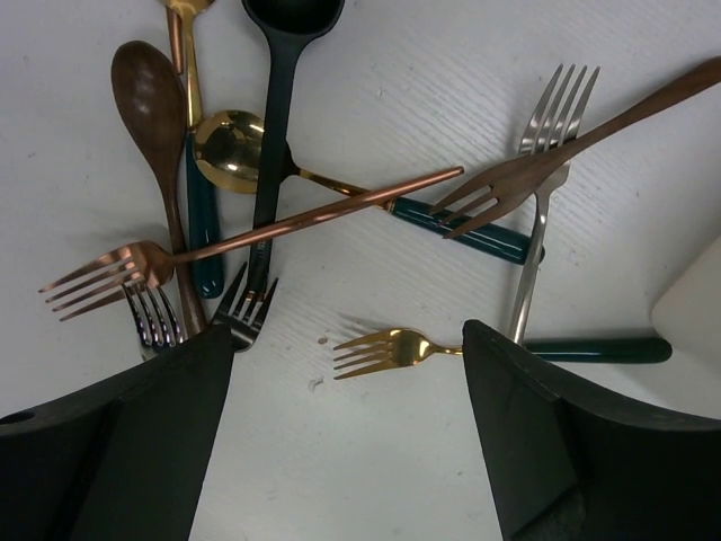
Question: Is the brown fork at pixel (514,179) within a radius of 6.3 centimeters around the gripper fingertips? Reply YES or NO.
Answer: NO

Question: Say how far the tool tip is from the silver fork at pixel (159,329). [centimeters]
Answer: About 14.7 centimeters straight-line.

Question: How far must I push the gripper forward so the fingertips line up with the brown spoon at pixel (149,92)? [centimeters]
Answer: That'd be 11.4 centimeters.

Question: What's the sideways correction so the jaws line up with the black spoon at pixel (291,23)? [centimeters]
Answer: Approximately 2.5 centimeters to the left.

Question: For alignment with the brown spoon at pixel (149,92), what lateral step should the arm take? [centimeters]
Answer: Around 9.3 centimeters to the left.

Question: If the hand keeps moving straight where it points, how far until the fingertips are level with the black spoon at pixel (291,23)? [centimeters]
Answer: Approximately 12.3 centimeters.

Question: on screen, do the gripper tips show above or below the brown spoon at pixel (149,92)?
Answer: In the photo, the gripper tips are below the brown spoon at pixel (149,92).

